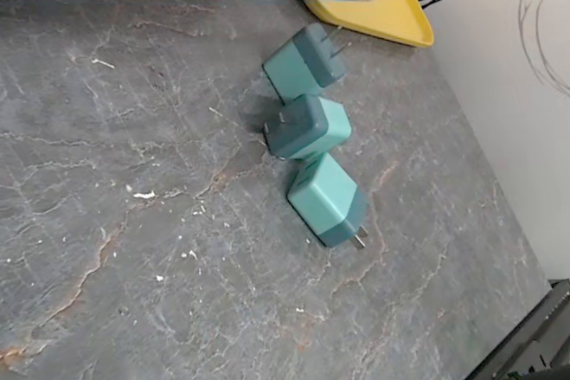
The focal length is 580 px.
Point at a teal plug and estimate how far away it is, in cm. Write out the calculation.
Position in the image: (329, 202)
Opposite edges: (308, 225), (358, 186)
Size in pixels = √((358 - 308)² + (225 - 186)²) = 63 px
Real size ≈ 4.3 cm
Distance from the camera = focal length · real size / size in pixels = 580 · 4.3 / 63 = 39.6 cm
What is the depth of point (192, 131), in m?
0.345
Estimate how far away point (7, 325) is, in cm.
22.2
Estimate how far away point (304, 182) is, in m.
0.376
